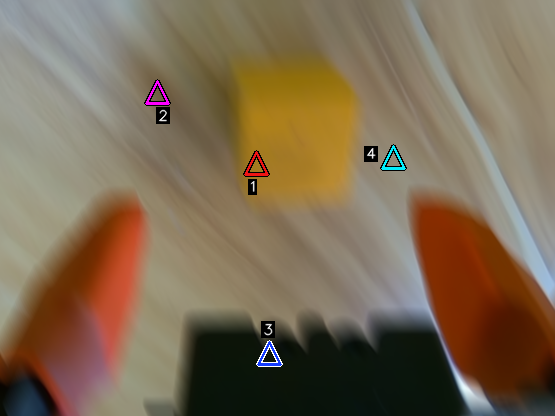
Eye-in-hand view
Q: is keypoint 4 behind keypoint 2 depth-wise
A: yes
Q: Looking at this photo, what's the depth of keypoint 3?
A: 78 mm
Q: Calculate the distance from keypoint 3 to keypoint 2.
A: 135 mm
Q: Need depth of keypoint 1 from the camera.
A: 167 mm
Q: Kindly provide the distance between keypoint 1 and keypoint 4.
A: 83 mm
